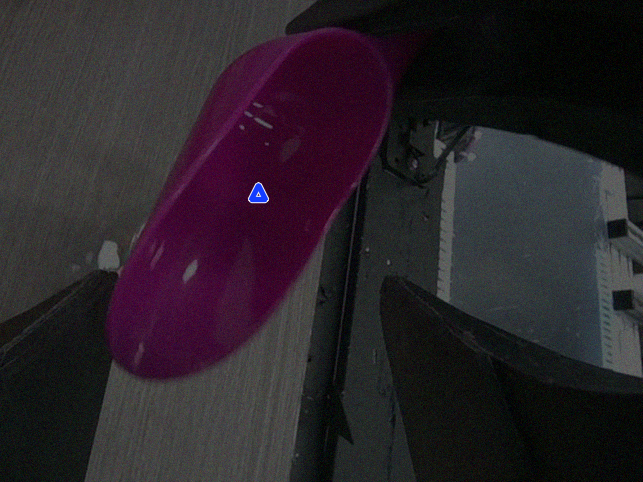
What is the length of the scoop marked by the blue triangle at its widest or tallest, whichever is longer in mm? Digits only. 112
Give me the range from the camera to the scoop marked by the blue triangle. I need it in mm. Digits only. 168
